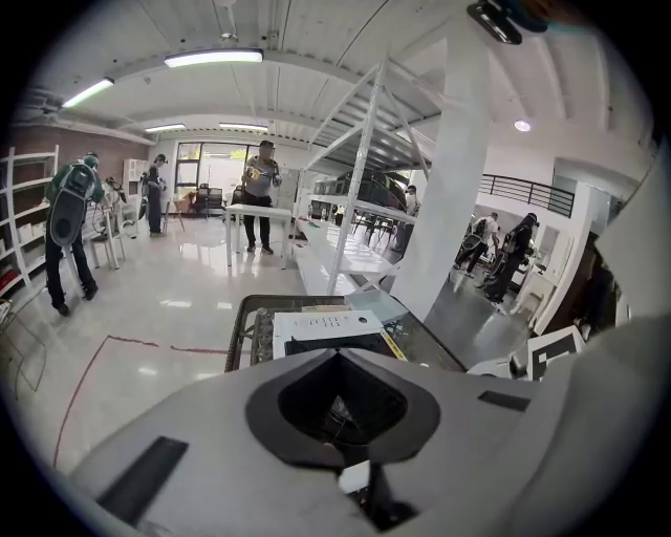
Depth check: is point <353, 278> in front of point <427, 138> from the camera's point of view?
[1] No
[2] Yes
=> 2
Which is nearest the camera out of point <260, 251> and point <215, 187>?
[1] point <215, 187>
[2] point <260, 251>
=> 2
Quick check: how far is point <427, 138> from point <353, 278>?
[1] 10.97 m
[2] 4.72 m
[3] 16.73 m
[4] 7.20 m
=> 2
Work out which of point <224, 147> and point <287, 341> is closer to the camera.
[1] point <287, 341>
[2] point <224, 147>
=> 1
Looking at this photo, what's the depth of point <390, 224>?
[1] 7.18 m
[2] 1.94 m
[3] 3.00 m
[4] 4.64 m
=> 4
